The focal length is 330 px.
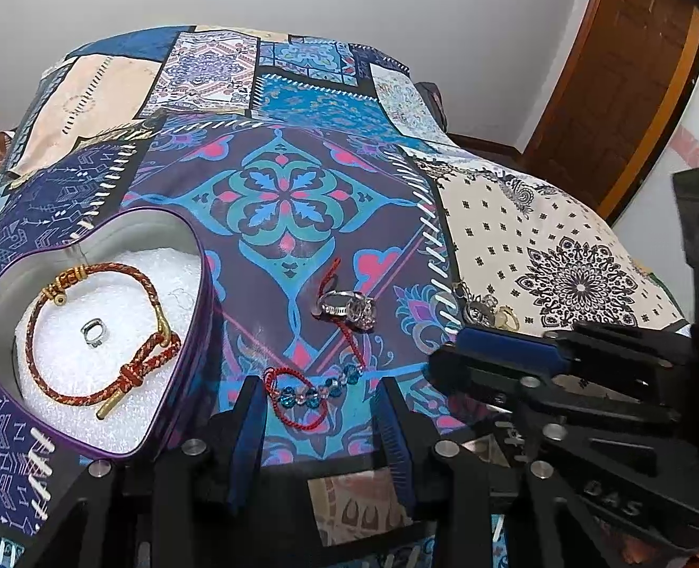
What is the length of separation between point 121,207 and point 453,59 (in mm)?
1740

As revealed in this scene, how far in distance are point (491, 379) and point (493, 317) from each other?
0.086 meters

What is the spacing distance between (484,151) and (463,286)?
204.6 cm

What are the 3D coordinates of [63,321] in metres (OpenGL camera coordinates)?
(-0.107, -0.012, -0.087)

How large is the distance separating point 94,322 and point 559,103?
2.263 meters

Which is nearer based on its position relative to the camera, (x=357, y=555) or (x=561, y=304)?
(x=357, y=555)

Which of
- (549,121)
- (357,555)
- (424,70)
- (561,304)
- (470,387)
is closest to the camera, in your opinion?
(357,555)

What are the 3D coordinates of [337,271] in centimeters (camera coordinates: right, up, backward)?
(-0.6, 0.6, -16.6)

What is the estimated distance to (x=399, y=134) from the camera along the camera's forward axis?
0.467 meters

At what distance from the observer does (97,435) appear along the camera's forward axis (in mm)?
65

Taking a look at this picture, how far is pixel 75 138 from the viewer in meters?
0.281

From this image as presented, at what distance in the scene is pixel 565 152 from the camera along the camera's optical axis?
5.044ft

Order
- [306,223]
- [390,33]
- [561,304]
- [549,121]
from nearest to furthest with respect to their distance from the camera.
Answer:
[306,223]
[561,304]
[390,33]
[549,121]

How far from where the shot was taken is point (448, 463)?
0.224 feet

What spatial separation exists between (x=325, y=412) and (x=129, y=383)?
0.244ft

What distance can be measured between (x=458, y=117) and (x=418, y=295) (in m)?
1.854

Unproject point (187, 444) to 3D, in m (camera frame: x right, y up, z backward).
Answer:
(-0.042, -0.042, -0.071)

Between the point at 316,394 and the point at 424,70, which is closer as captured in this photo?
the point at 316,394

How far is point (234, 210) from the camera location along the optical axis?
165 millimetres

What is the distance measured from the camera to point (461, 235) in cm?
21.3

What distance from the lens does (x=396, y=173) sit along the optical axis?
222 millimetres

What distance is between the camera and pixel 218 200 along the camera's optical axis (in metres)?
0.165

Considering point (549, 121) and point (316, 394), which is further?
point (549, 121)
